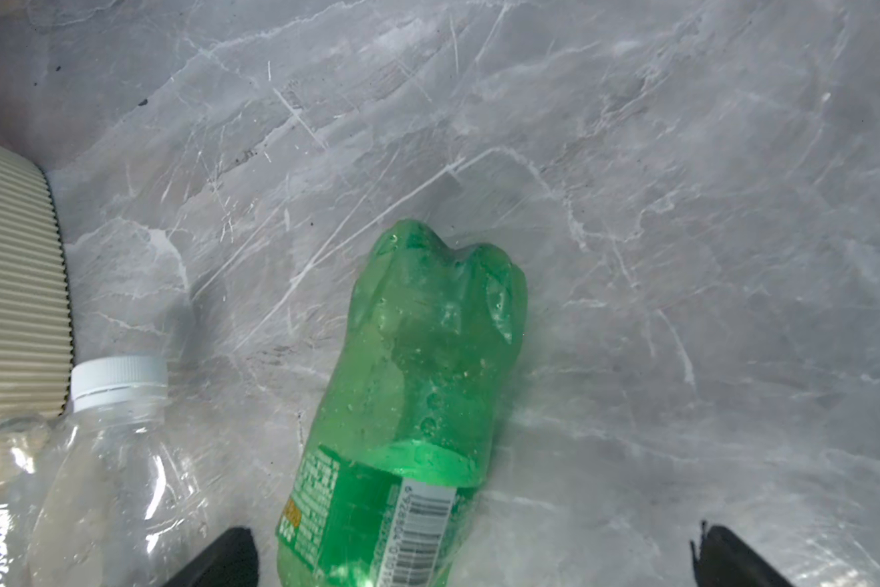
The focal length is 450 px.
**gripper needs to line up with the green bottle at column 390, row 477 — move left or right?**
Left.

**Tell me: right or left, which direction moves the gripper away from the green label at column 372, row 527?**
Right.

